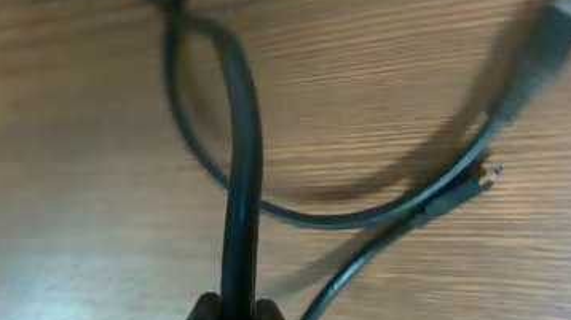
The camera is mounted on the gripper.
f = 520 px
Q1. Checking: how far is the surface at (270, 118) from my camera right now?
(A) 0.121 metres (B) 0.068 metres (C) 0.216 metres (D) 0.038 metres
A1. C

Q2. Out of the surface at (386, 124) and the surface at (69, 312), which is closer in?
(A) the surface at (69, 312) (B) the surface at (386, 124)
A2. B

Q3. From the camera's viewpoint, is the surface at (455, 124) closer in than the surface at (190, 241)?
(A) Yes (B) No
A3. A

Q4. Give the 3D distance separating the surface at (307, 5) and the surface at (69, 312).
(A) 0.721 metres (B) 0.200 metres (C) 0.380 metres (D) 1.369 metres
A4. B

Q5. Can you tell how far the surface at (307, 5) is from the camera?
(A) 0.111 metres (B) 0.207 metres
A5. B

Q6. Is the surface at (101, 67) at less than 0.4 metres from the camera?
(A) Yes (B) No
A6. A

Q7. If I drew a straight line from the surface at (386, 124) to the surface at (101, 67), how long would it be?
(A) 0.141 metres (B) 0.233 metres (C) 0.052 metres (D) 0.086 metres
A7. A

